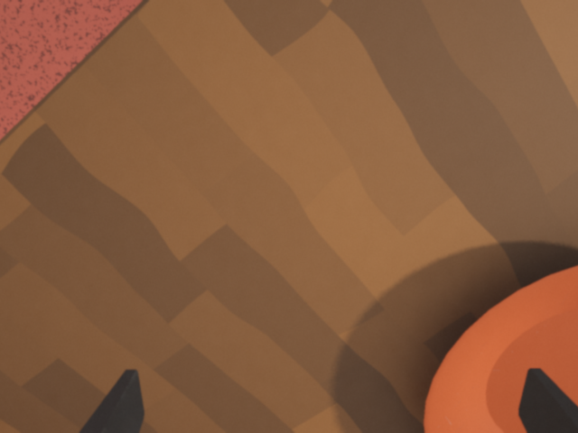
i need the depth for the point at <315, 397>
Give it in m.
0.271 m
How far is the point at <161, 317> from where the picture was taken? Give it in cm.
25.0 cm
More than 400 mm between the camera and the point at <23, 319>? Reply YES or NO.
NO
